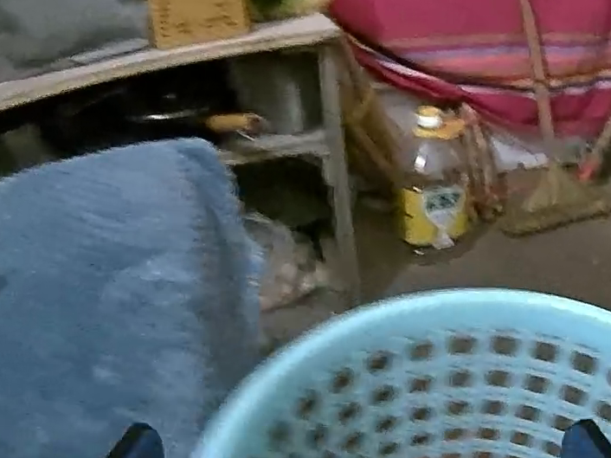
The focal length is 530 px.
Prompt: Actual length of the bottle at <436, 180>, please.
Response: 307 mm

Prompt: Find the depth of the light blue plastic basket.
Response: 309 mm

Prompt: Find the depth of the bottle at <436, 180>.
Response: 1116 mm

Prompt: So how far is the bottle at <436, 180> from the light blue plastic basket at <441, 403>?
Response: 860 mm

